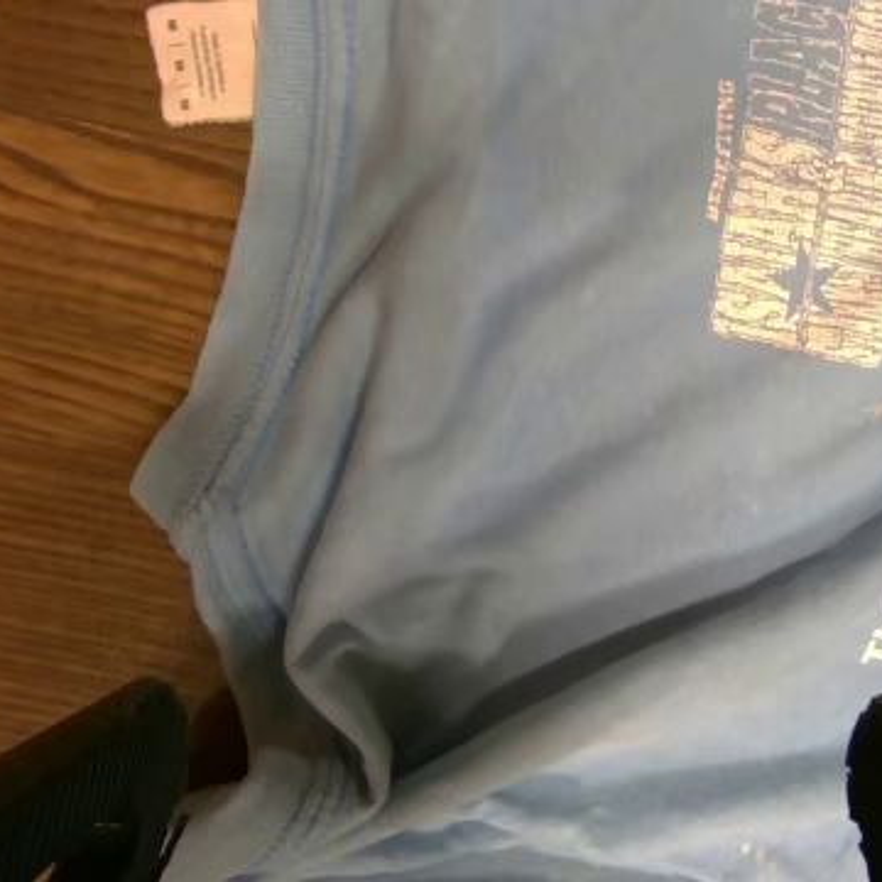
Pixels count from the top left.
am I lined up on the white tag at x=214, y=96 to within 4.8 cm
No

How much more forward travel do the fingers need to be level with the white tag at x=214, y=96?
Close to 130 mm.

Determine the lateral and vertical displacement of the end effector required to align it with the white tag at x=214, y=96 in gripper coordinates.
Shift 72 mm to the left and 64 mm up.

